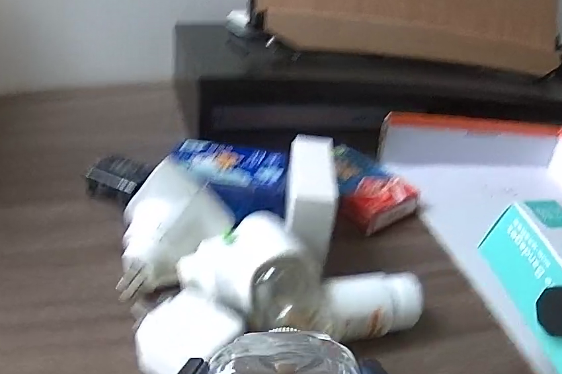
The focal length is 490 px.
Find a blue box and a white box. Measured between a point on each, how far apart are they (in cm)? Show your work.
Blue box: pixel (231, 174), depth ≈ 32.9 cm
White box: pixel (311, 197), depth ≈ 27.3 cm
Difference across the image ≈ 5.6 cm
Depth difference = 32.9 - 27.3 = 5.6 cm
Straight-line distance = √(difference across the image² + depth difference²) = √(5.6² + 5.6²) = 7.9 cm
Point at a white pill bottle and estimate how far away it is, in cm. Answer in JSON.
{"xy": [375, 312], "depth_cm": 25.3}
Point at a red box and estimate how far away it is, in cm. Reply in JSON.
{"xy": [375, 197], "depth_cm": 35.6}
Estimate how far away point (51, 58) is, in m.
0.494
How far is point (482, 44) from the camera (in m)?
0.466
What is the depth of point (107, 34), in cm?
49.9
